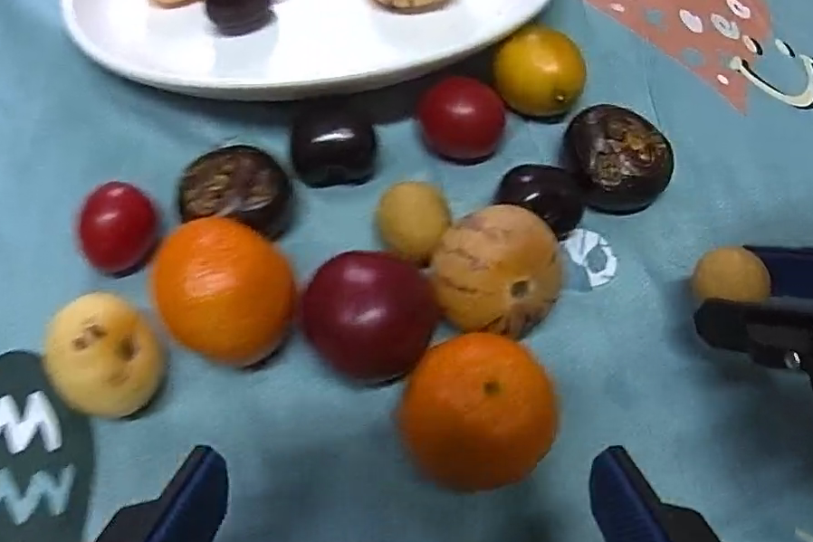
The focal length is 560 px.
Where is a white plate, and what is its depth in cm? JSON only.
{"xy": [328, 41], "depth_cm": 22.2}
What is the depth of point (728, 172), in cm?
21.8
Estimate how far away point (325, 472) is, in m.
0.160
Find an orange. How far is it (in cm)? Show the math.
Location: (479, 404)
Opposite edges: (405, 444), (550, 382)
Apparent size = sqrt((550 - 405)^2 + (444 - 382)^2) = 158 px
Actual size ≈ 4.2 cm
Distance from the camera = focal length * actual size / apparent size = 560 * 4.2 / 158 = 14.9 cm
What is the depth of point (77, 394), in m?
0.142
